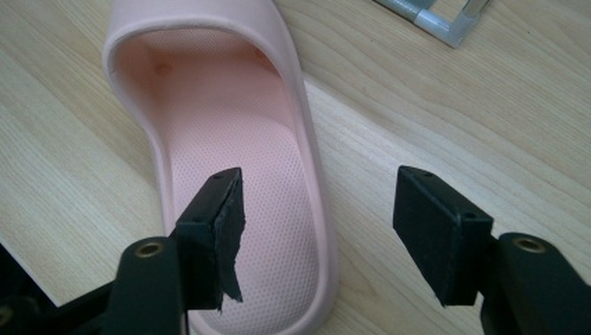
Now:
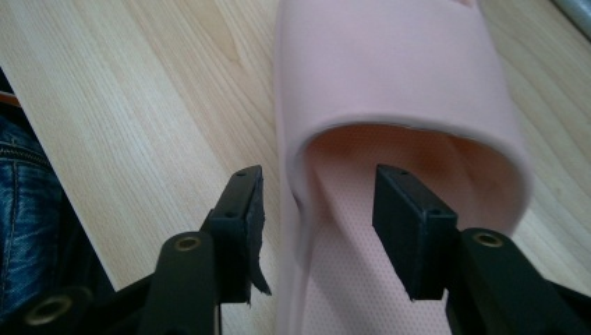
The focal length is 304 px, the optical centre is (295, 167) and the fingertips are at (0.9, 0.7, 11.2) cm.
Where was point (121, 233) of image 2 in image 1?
[27, 222]
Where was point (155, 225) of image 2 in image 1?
[57, 207]
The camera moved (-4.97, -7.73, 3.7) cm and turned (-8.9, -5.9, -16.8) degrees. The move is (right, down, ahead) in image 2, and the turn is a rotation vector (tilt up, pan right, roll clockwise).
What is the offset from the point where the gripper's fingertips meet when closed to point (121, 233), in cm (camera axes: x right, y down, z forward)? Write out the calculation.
Match in image 1: (27, 222)
Lens distortion: small
With the camera's turn undone = (27, 222) rotated by (8.9, 5.9, 16.8) degrees = (80, 103)
Disparity in y = 103 − 233 = -130 px
Pixels from centre = 103 − 167 = -64 px
Depth = (focal length × move down − pixels from centre × move ahead) / disparity = (304 × (-7.73) − (-64) × 3.7) / (-130) = (-2349.92 − (-236.8)) / (-130) = -2113.12 / (-130) = 16.3 cm
Right of the camera = (x − centre x) × depth / focal length = (121 − 295) × 16.3 / 304 = -9.3 cm
Down from the camera = (y − centre y) × depth / focal length = (233 − 167) × 16.3 / 304 = 3.5 cm
From the fingertips = (right, down, depth) − fingertips = (-9.3, 3.5, 16.3) − (0.9, 0.7, 11.2) = (-10.2, 2.8, 5.1) cm
Would closing now pinch that exact spot? no
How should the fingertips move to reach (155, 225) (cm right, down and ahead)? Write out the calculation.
Match in image 1: (57, 207)
Lens distortion: small
With the camera's turn undone = (57, 207) rotated by (8.9, 5.9, 16.8) degrees = (107, 97)
Disparity in y = 97 − 225 = -128 px
Pixels from centre = 97 − 167 = -70 px
Depth = (focal length × move down − pixels from centre × move ahead) / disparity = (304 × (-7.73) − (-70) × 3.7) / (-128) = (-2349.92 − (-259)) / (-128) = -2090.92 / (-128) = 16.3 cm
Right of the camera = (x − centre x) × depth / focal length = (155 − 295) × 16.3 / 304 = -7.5 cm
Down from the camera = (y − centre y) × depth / focal length = (225 − 167) × 16.3 / 304 = 3.1 cm
From the fingertips = (right, down, depth) − fingertips = (-7.5, 3.1, 16.3) − (0.9, 0.7, 11.2) = (-8.4, 2.4, 5.1) cm
Would closing now pinch that exact spot? no
